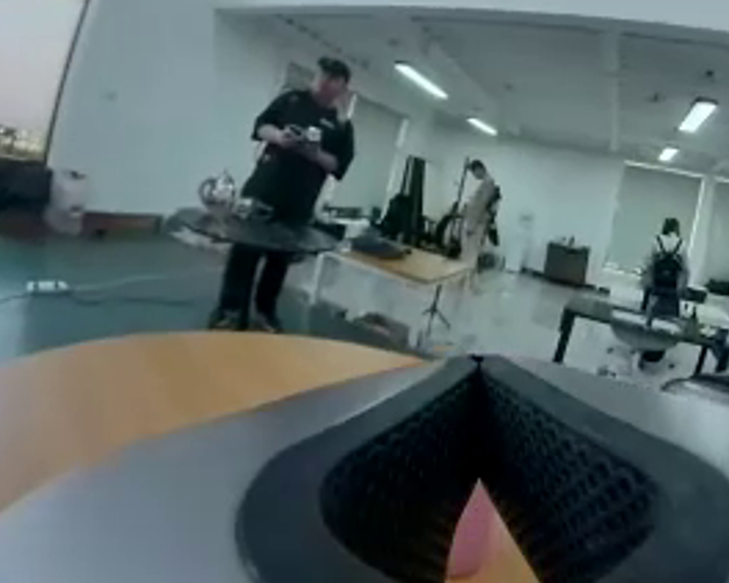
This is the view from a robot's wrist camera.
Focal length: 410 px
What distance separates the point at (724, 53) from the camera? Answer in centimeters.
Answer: 164.5 centimeters
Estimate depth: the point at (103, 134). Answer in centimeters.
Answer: 301.2 centimeters
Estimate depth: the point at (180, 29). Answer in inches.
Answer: 119.4 inches
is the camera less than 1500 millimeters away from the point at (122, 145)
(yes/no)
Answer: no
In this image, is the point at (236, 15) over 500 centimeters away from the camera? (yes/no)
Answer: no
